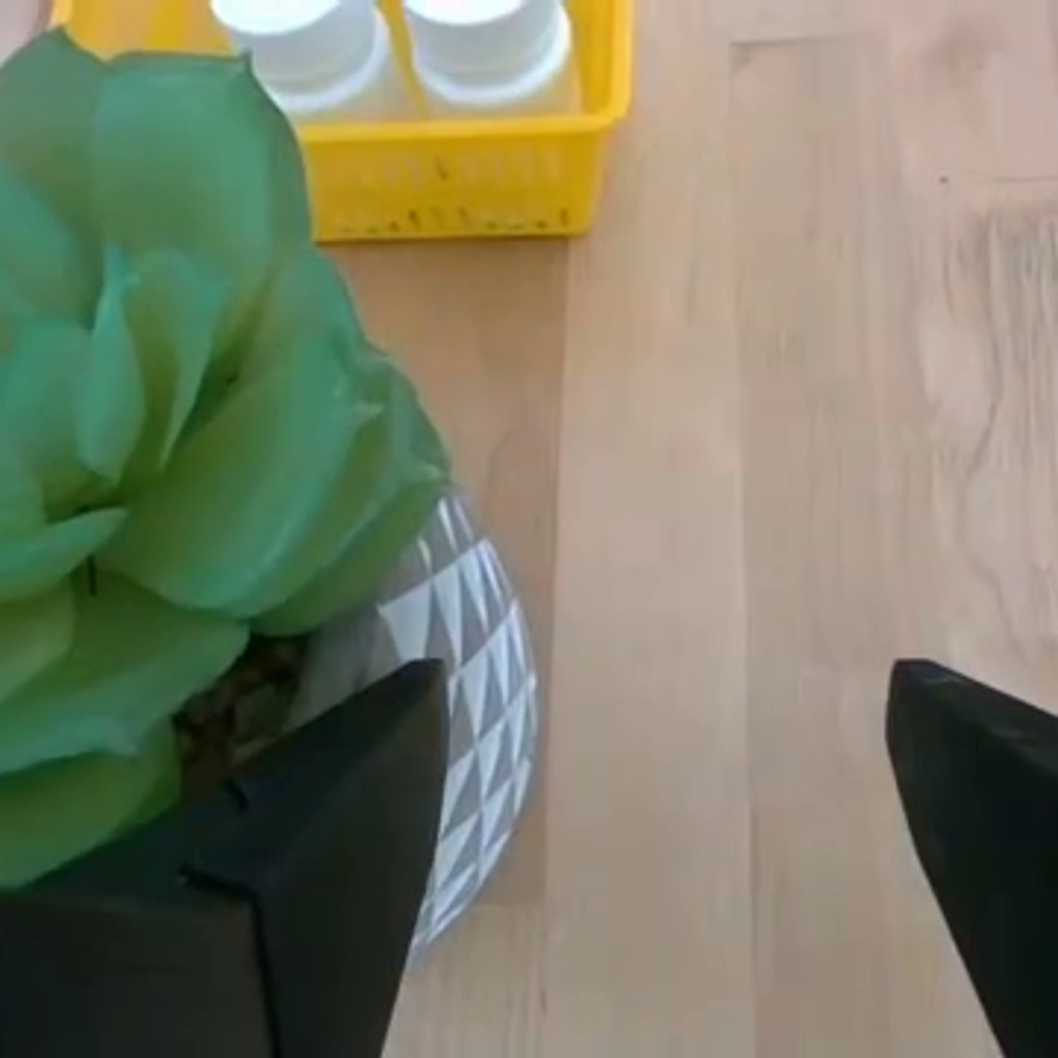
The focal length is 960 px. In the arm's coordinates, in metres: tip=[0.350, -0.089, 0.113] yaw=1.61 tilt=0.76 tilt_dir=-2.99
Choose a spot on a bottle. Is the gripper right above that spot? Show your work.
Bottle: pixel (512, 54)
Going straight down, the gripper lands at: (677, 817)
Error right in the image ≈ -0.030 m
Error up in the image ≈ 0.159 m
Image right, in the arm's axes = (cos(yaw), sin(yaw)) = (cos(1.61), sin(1.61)) = (-0.039, 0.999)
Image up, in the arm's axes = (-sin(yaw), cos(yaw)) = (-0.999, -0.039)
Move = error right * image right + error up * image up = -0.030 * (-0.039, 0.999) + 0.159 * (-0.999, -0.039) = (-0.158, -0.036) m
Target = tip + move = (0.350, -0.089) + (-0.158, -0.036) = (0.192, -0.125) m
Distance to move = sqrt((-0.158)^2 + (-0.036)^2) = 0.162 m
Lined up (within 0.02 m)? 0.162 >= 0.02, so no
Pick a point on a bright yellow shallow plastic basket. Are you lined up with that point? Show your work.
Bright yellow shallow plastic basket: pixel (412, 177)
Going straight down, the gripper lands at: (677, 817)
Error right in the image ≈ -0.060 m
Error up in the image ≈ 0.152 m
Image right, in the arm's axes = (cos(yaw), sin(yaw)) = (cos(1.61), sin(1.61)) = (-0.039, 0.999)
Image up, in the arm's axes = (-sin(yaw), cos(yaw)) = (-0.999, -0.039)
Move = error right * image right + error up * image up = -0.060 * (-0.039, 0.999) + 0.152 * (-0.999, -0.039) = (-0.150, -0.066) m
Target = tip + move = (0.350, -0.089) + (-0.150, -0.066) = (0.200, -0.155) m
Distance to move = sqrt((-0.150)^2 + (-0.066)^2) = 0.164 m
Lined up (within 0.02 m)? 0.164 >= 0.02, so no
